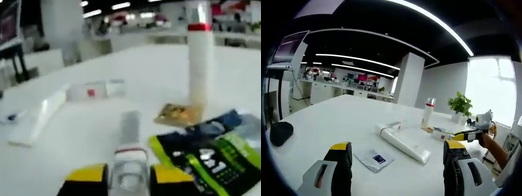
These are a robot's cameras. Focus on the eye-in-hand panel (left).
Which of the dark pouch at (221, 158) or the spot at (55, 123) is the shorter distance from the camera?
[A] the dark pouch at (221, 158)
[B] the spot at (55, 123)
A
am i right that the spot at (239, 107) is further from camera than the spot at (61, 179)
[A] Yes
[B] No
A
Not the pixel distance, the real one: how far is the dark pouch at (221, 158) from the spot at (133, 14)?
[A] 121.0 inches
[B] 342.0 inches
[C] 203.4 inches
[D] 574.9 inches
C
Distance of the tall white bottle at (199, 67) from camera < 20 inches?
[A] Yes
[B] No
A
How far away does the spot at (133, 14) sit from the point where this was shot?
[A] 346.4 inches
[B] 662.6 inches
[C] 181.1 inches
C
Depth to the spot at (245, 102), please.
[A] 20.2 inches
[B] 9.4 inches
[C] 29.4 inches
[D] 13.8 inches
B
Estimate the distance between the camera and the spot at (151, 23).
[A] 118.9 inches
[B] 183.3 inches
B
